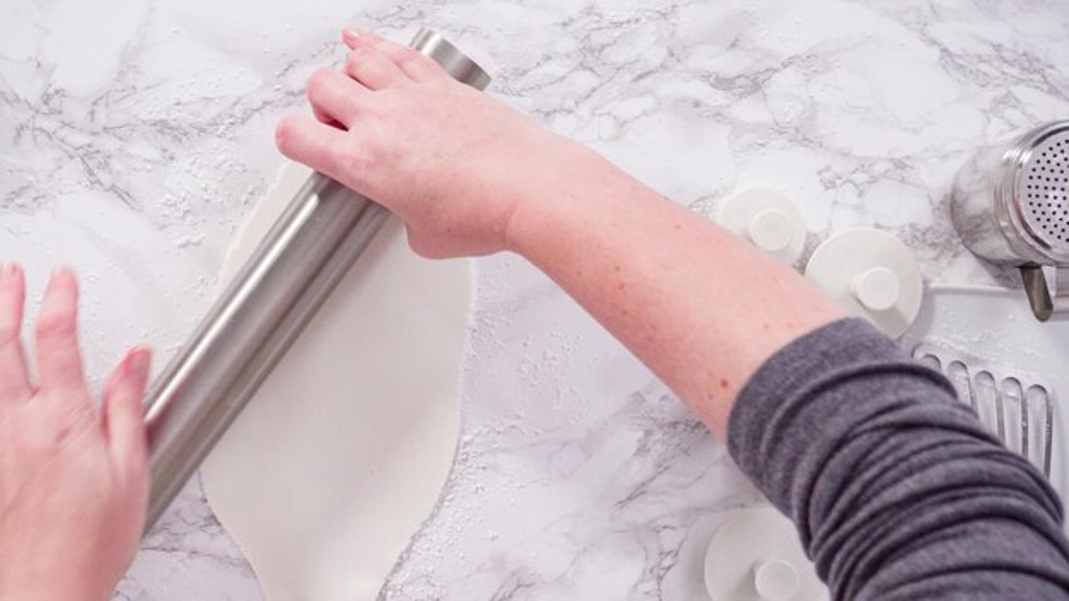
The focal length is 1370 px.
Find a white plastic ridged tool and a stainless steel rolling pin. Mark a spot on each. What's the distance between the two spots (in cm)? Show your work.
White plastic ridged tool: pixel (870, 277), depth ≈ 87.3 cm
Stainless steel rolling pin: pixel (265, 313), depth ≈ 80.9 cm
Offset in the image plane ≈ 37.5 cm
Depth offset = 87.3 - 80.9 = 6.4 cm
Total distance = √(offset in the image plane² + depth offset²) = √(37.5² + 6.4²) = 38.0 cm
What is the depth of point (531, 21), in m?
0.916
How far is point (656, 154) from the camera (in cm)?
92.3
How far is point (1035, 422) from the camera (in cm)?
92.4
